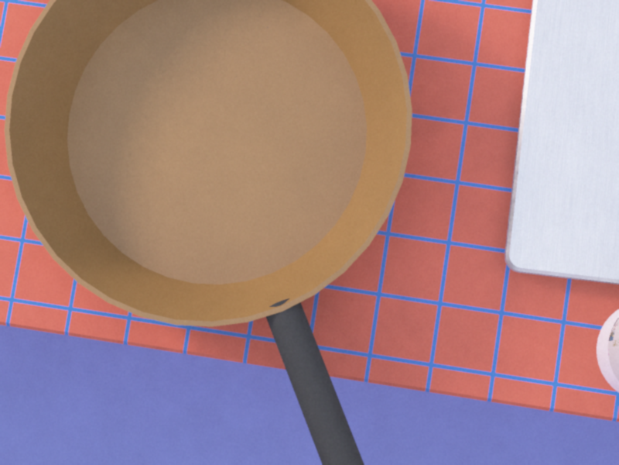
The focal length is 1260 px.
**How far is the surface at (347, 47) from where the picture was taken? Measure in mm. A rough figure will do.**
769

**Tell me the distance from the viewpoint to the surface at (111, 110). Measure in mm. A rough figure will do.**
780

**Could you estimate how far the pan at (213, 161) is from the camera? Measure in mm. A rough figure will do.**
772

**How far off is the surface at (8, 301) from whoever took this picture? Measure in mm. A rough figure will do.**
775

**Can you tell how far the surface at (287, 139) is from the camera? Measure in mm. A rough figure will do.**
771

